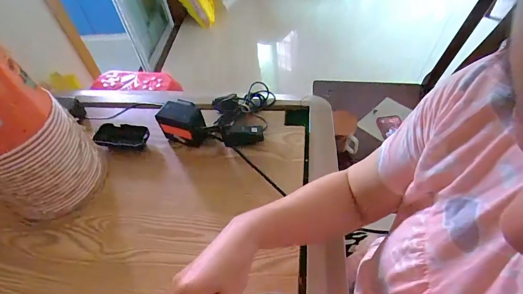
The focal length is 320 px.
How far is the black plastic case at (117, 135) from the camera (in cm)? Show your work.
Endpoints: (94, 134), (148, 138)
Actual span ≈ 10.8 cm
Span in pixels = sqrt((148 - 94)^2 + (138 - 134)^2) = 54 px
Distance = focal length * actual span / span in pixels = 320 * 10.8 / 54 = 64.0 cm
